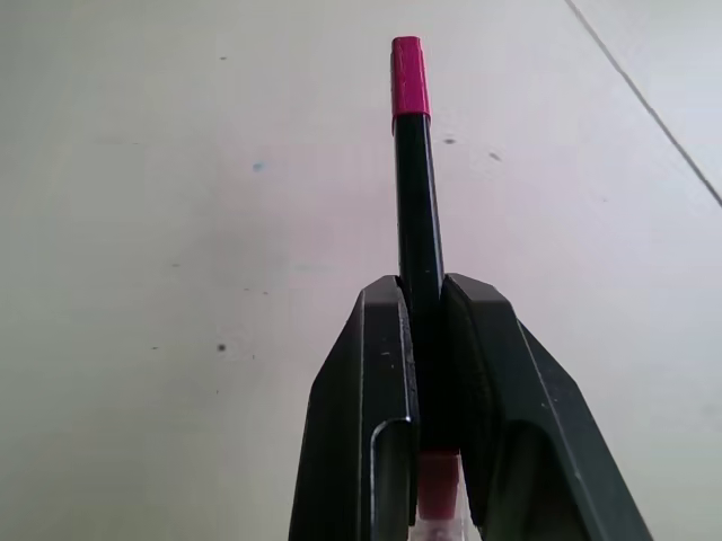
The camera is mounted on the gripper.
Can you see whether the surface at (371,317) or the marker at (417,214) is farther from the camera?
marker at (417,214)
Can you see whether the surface at (419,154) or the surface at (596,35) is farther from the camera?
surface at (596,35)
Can you see whether the surface at (606,24) or the cap at (407,76) is farther from the camera?
surface at (606,24)
Can you see whether the surface at (672,177) or the surface at (429,192) is farther from the camera?
surface at (672,177)
what is distance of the surface at (665,105) to the camera
Give it in millimeters. No need to be exact. Leave out the unit.
219
